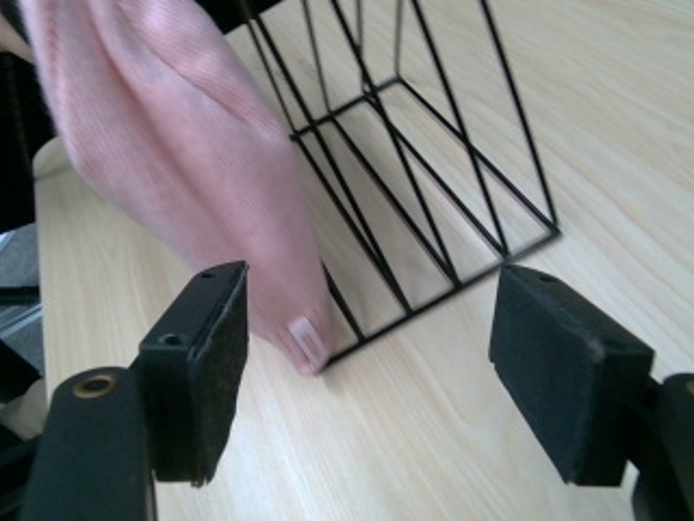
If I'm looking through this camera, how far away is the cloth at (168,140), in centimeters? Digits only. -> 16.6
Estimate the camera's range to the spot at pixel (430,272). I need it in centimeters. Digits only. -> 27.6
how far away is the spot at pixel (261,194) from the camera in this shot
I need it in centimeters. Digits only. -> 18.5
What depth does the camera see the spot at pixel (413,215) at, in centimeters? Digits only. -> 29.9
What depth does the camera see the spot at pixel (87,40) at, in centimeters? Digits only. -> 14.7
